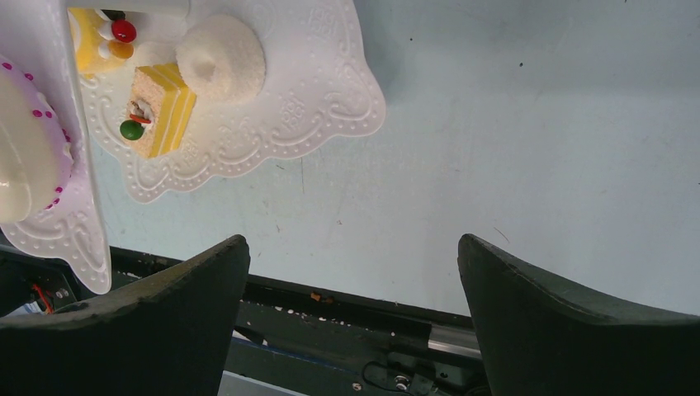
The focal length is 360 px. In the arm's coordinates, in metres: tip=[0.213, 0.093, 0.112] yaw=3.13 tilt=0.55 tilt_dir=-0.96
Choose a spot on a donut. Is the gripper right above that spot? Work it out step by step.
Donut: pixel (219, 55)
Going straight down, the gripper lands at: (407, 158)
Error right in the picture ≈ -0.113 m
Error up in the picture ≈ 0.068 m
Picture right, in the arm's axes = (cos(yaw), sin(yaw)) = (cos(3.13), sin(3.13)) = (-1.000, 0.012)
Picture up, in the arm's axes = (-sin(yaw), cos(yaw)) = (-0.012, -1.000)
Move = error right * picture right + error up * picture up = -0.113 * (-1.000, 0.012) + 0.068 * (-0.012, -1.000) = (0.112, -0.069) m
Goal = tip + move = (0.213, 0.093) + (0.112, -0.069) = (0.325, 0.024) m
Distance to move = sqrt(0.112^2 + (-0.069)^2) = 0.132 m
Lined up (within 0.02 m)? 0.132 >= 0.02, so no
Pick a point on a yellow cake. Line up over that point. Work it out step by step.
Yellow cake: pixel (161, 102)
Going straight down, the gripper lands at: (407, 158)
Error right in the picture ≈ -0.161 m
Error up in the picture ≈ 0.038 m
Picture right, in the arm's axes = (cos(yaw), sin(yaw)) = (cos(3.13), sin(3.13)) = (-1.000, 0.012)
Picture up, in the arm's axes = (-sin(yaw), cos(yaw)) = (-0.012, -1.000)
Move = error right * picture right + error up * picture up = -0.161 * (-1.000, 0.012) + 0.038 * (-0.012, -1.000) = (0.161, -0.040) m
Goal = tip + move = (0.213, 0.093) + (0.161, -0.040) = (0.374, 0.053) m
Distance to move = sqrt(0.161^2 + (-0.040)^2) = 0.166 m
Lined up already (within 0.02 m)? 0.166 >= 0.02, so no
